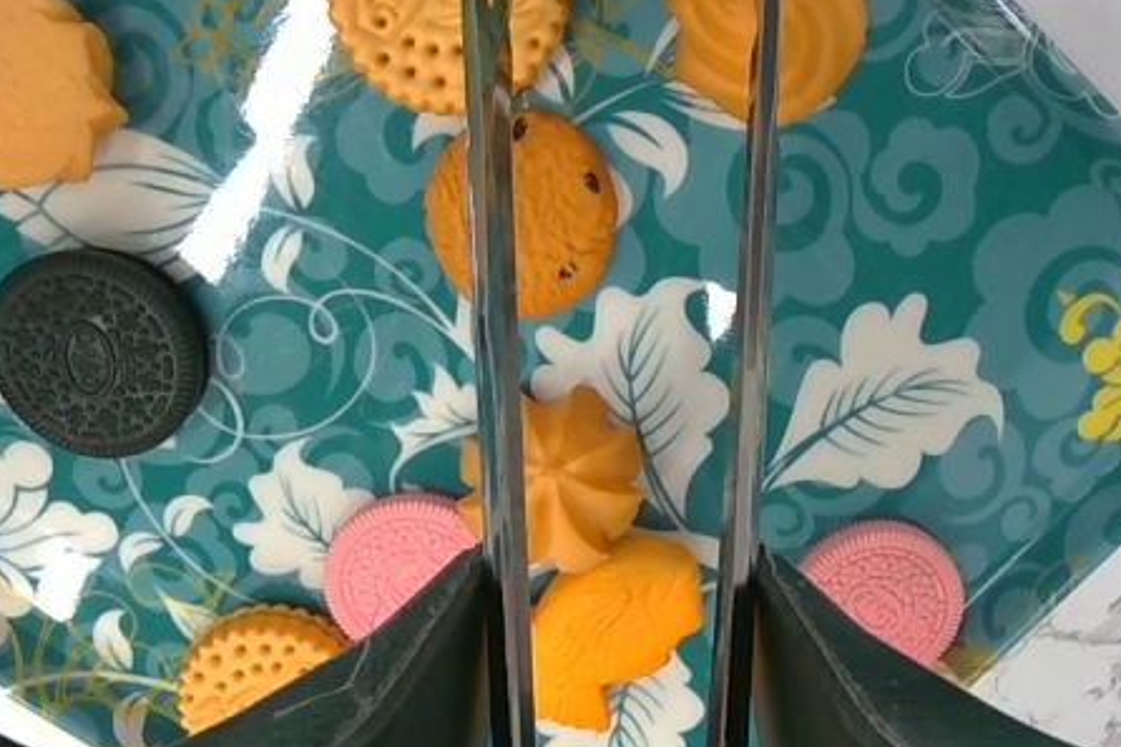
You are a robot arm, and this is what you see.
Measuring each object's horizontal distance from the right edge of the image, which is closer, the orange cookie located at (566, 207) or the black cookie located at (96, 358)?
the orange cookie
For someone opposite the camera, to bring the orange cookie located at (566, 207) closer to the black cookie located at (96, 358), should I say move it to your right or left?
right
